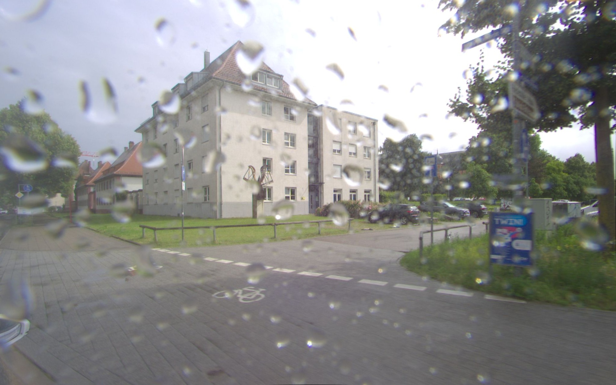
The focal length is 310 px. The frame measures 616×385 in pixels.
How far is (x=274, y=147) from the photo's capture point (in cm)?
3143

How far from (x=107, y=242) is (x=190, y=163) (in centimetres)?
2046

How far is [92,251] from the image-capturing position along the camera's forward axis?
432 inches

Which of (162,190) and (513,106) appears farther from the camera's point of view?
(162,190)

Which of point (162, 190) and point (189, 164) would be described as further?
point (162, 190)

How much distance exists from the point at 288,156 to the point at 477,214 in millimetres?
19548

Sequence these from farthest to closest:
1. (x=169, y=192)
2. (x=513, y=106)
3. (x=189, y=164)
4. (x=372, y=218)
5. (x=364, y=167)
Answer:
(x=364, y=167) > (x=169, y=192) > (x=189, y=164) > (x=372, y=218) > (x=513, y=106)

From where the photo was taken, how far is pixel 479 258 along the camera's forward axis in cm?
737

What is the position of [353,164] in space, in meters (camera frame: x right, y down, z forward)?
(5.57, -4.07, 39.38)

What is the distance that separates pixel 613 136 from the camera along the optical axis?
23.1 ft

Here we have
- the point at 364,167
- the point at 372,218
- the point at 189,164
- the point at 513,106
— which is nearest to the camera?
the point at 513,106

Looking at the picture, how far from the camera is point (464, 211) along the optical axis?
26676 mm

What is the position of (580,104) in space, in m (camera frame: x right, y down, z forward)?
(6.26, -2.08, 7.23)

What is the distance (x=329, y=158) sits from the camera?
120 feet

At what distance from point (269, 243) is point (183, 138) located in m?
25.5

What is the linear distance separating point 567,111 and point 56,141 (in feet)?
118

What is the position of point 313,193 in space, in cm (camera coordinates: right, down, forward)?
(61, -50, 3590)

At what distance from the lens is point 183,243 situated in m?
11.8

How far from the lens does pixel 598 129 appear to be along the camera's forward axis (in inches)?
282

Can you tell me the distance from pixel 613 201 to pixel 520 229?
3.59 meters

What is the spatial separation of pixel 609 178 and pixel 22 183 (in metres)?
38.4

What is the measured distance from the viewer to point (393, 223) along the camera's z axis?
2345 centimetres
